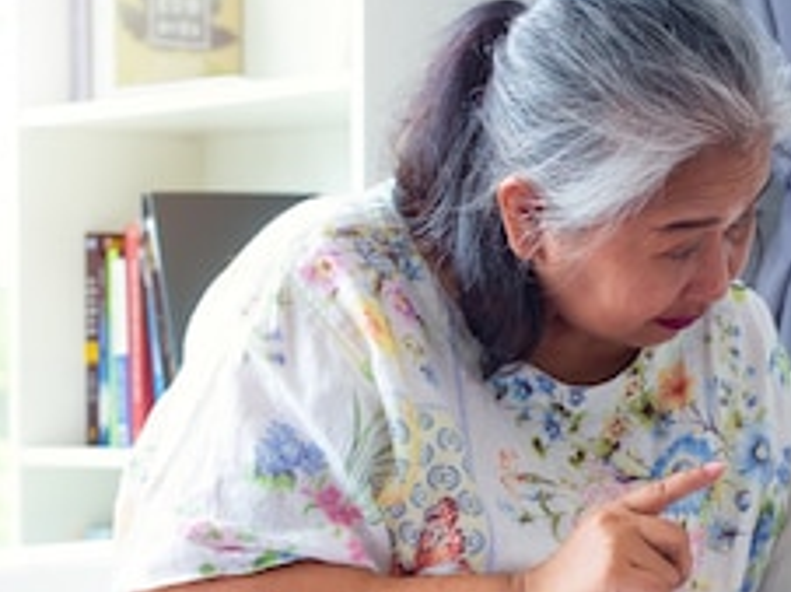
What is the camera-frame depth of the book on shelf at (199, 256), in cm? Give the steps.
Edges: (306, 193), (157, 390)
Physical size across the view ≈ 27.4 cm
Apparent size = √((306 - 157)² + (390 - 193)²) = 247 px
Focal length ≈ 2580 px
Depth = focal length × physical size / apparent size = 2580 × 27.4 / 247 = 286.2 cm
